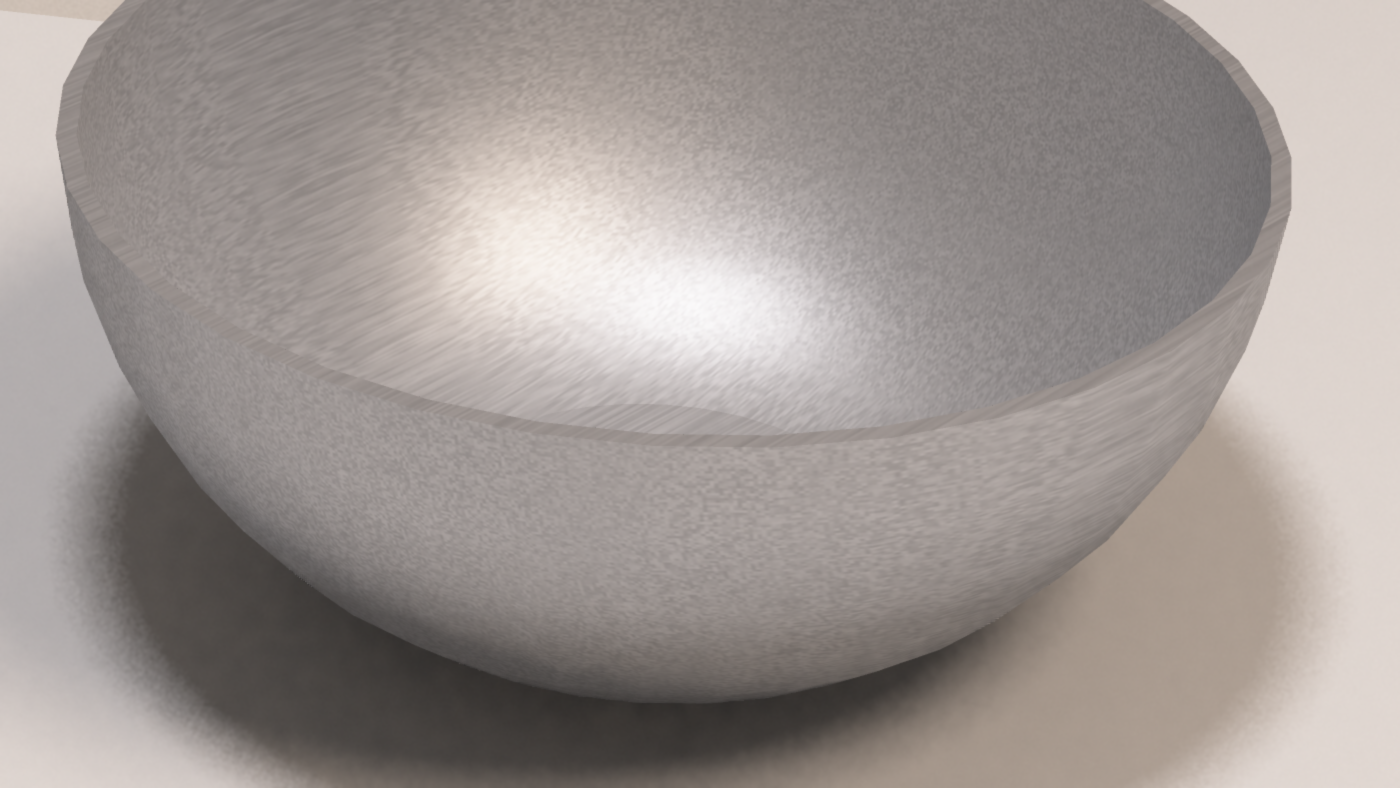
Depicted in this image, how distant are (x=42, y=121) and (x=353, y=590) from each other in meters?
0.211

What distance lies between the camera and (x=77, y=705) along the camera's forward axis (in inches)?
25.24

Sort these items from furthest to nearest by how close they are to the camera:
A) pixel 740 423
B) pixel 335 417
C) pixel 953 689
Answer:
pixel 740 423
pixel 953 689
pixel 335 417

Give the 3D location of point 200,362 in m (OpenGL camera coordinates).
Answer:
(-0.068, 0.004, -0.595)

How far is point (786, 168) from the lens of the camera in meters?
0.730

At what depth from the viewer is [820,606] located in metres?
0.593

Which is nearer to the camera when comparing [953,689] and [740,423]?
[953,689]

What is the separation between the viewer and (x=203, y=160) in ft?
2.260

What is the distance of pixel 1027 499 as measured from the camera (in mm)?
593

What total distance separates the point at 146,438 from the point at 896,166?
0.431 feet

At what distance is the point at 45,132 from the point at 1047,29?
0.640ft

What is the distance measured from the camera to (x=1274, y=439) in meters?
0.722

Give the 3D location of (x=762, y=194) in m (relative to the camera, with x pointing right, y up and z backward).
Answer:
(0.010, 0.033, -0.730)

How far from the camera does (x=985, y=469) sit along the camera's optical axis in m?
0.584

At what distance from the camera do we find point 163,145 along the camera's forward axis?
67.9 centimetres

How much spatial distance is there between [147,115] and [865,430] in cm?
15.5

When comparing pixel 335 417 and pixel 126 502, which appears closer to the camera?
pixel 335 417

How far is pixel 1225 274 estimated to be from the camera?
25.95 inches

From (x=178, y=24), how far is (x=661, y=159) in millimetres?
92

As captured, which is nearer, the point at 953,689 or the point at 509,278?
the point at 953,689

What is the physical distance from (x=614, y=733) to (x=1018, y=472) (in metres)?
0.087

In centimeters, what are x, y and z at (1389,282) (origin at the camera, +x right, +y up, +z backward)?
(12.1, 2.0, -77.0)

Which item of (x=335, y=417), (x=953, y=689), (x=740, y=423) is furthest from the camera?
(x=740, y=423)
